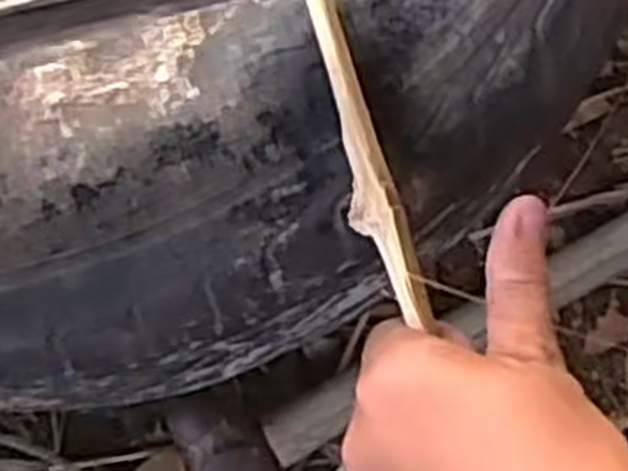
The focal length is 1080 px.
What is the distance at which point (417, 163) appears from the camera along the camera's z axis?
1.138 feet

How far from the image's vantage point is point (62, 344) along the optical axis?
361 millimetres

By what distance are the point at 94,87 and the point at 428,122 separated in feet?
0.35

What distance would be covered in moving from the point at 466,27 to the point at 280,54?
2.34 inches

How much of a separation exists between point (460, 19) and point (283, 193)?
7.9cm

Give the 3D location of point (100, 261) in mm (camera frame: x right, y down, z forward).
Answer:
(-66, 8, 348)

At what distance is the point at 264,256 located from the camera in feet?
1.15

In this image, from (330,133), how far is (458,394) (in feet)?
0.32

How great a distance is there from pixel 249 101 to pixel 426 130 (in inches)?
2.23

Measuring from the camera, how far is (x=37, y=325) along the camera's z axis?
357 millimetres

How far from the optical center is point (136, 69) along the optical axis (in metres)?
0.35

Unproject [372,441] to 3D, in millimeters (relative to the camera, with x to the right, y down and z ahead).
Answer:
(16, 56, 294)

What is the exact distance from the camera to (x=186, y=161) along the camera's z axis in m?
0.34

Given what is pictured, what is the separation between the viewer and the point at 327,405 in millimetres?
494

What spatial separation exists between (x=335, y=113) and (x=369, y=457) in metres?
0.11

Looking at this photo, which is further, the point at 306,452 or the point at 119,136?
the point at 306,452

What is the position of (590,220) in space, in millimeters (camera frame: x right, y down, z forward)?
(137, -8, 522)

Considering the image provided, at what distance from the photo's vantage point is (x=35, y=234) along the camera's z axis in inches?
13.71

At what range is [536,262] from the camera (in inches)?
12.12
